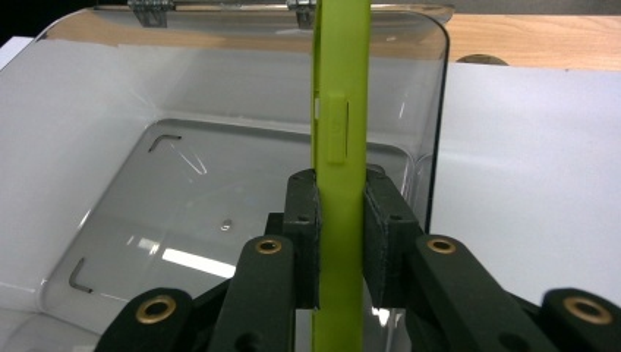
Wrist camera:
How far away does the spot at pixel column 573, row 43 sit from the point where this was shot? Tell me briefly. The depth of the spot at pixel column 573, row 43 is 27.2 centimeters.
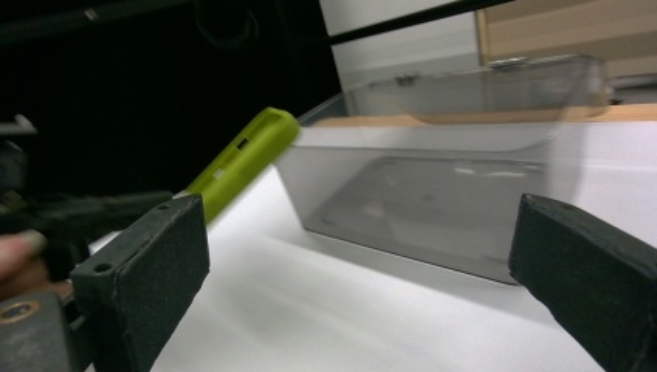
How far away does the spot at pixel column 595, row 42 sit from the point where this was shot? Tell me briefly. The depth of the spot at pixel column 595, row 42 is 110.9 centimeters.
